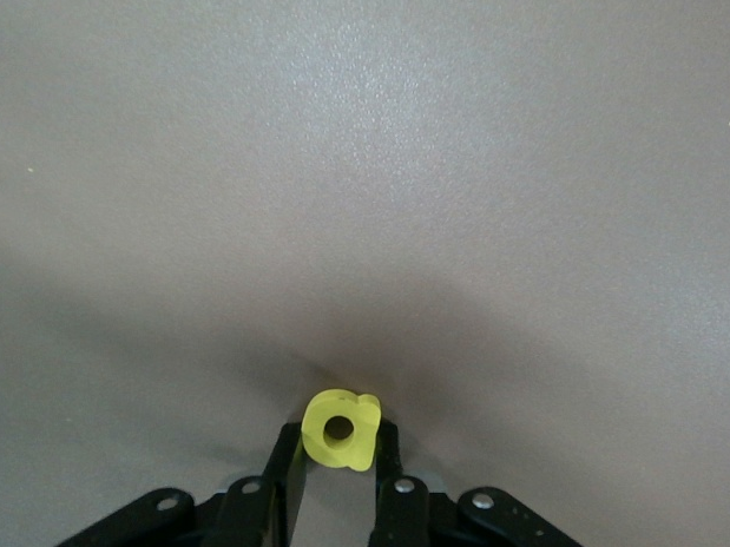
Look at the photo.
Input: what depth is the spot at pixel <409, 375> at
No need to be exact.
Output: about 15 cm
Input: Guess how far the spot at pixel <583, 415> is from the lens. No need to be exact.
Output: about 16 cm
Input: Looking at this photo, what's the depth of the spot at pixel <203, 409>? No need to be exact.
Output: about 16 cm
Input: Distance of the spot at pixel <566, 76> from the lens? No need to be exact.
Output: about 14 cm
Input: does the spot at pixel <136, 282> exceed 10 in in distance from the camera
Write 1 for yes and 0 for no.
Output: 0
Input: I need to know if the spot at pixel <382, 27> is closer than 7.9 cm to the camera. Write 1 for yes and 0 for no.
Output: 0
